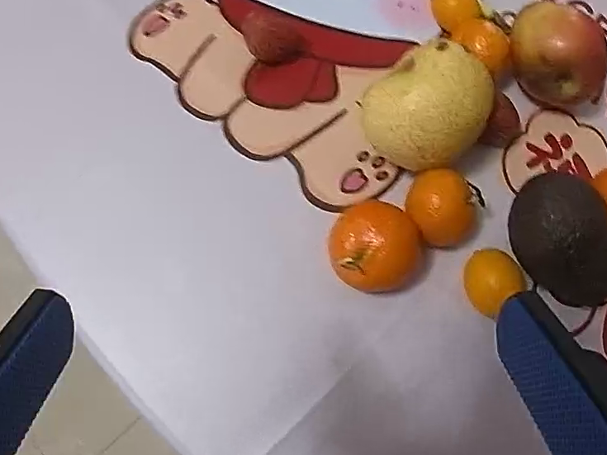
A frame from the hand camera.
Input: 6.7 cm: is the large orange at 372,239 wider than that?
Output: no
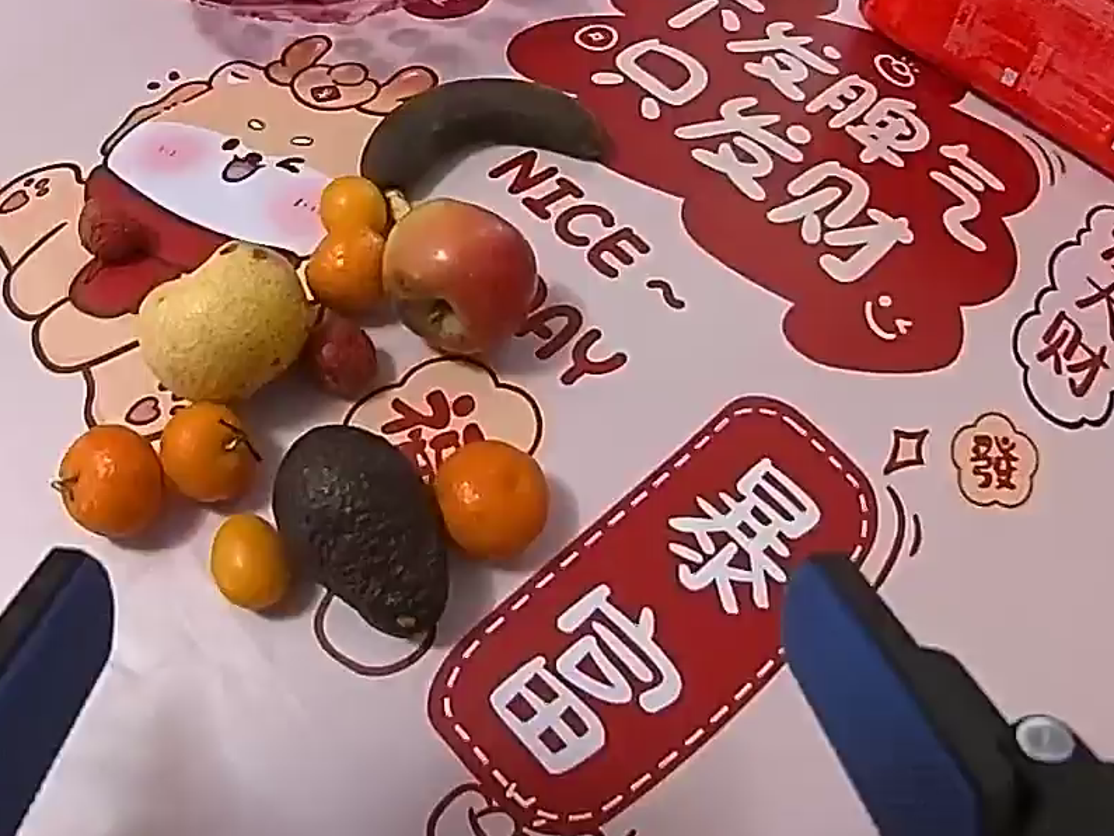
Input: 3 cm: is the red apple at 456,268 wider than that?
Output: yes
